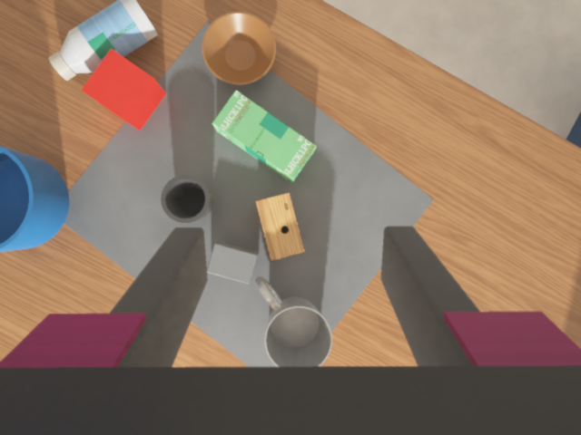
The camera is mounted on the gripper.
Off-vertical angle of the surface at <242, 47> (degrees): 90°
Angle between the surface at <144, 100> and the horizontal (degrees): 90°
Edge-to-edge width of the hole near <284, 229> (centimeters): 1 cm
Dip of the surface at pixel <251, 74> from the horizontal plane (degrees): 43°
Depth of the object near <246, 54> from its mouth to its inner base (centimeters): 2 cm
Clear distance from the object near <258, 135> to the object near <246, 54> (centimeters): 1 cm
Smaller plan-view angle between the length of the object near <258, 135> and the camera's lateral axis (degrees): 35°
